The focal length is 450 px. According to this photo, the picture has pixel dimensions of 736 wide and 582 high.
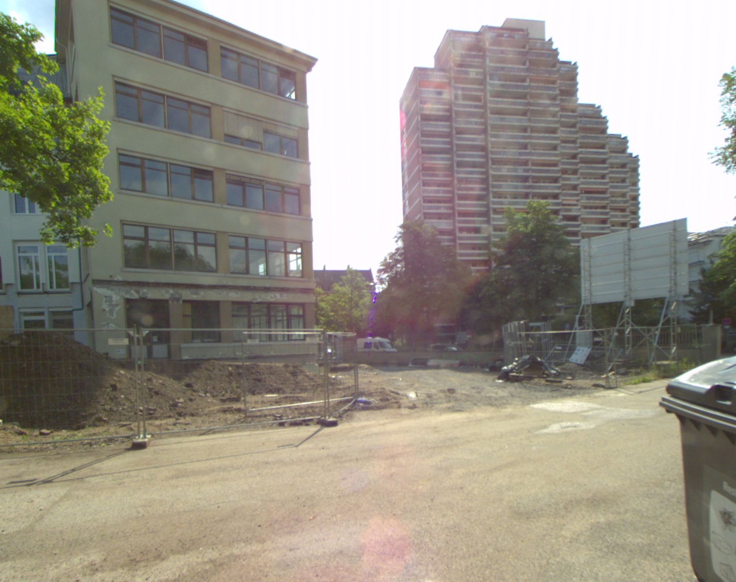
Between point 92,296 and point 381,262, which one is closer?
point 92,296

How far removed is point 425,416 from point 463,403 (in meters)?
3.02

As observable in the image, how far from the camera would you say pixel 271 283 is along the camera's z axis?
29471mm

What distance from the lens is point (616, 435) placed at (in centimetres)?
811

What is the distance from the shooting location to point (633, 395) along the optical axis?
1377 centimetres

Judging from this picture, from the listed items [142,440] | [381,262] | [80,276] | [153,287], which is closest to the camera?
[142,440]

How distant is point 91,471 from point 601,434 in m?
8.74

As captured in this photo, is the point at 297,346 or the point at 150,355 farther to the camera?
the point at 297,346

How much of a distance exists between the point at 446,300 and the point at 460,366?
8.47 meters

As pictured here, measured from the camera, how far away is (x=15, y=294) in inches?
1106

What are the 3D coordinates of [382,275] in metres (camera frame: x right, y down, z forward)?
(1.31, -1.17, 40.80)

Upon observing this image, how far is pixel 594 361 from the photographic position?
20.8 metres

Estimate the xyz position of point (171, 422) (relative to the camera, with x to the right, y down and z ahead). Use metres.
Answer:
(-4.50, 3.02, 9.94)

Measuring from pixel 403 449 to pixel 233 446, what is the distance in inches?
122

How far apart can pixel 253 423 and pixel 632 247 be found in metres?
20.6

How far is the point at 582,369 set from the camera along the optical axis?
21275mm

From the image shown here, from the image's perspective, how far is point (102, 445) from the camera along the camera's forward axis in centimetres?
793

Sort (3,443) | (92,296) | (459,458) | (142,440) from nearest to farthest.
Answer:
(459,458) < (142,440) < (3,443) < (92,296)

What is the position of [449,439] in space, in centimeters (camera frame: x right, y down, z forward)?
(148, 269, 785)

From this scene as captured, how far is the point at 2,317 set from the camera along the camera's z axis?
27750 mm

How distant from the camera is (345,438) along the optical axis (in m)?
7.97

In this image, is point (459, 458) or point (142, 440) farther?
point (142, 440)

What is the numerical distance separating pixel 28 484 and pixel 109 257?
832 inches
